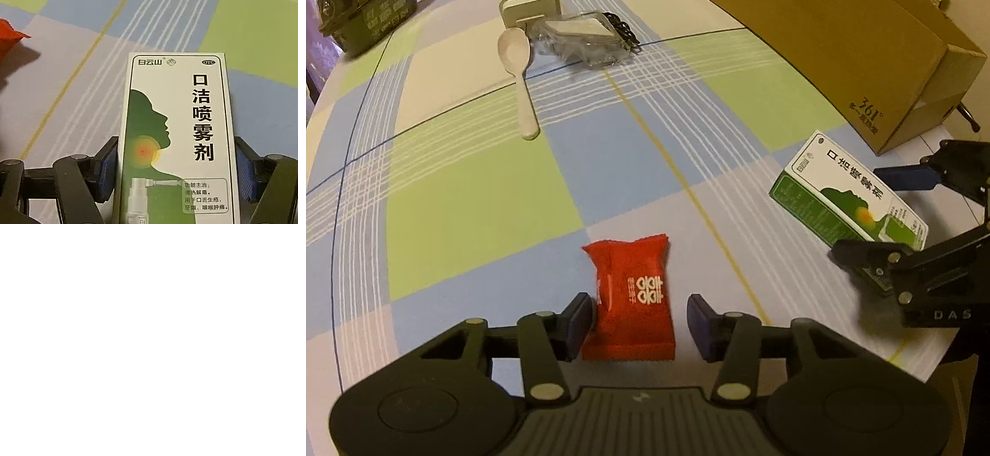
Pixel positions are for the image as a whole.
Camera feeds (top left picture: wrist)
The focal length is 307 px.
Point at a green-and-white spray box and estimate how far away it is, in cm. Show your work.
Position in the image: (177, 138)
Opposite edges: (118, 143), (234, 144)
Span in the image = sqrt((234 - 118)^2 + (144 - 143)^2) = 116 px
True span: about 4.4 cm
Depth = focal length * true span / span in the image = 307 * 4.4 / 116 = 11.6 cm
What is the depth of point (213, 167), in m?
0.106
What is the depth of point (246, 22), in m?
0.240
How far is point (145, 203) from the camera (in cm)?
9.8
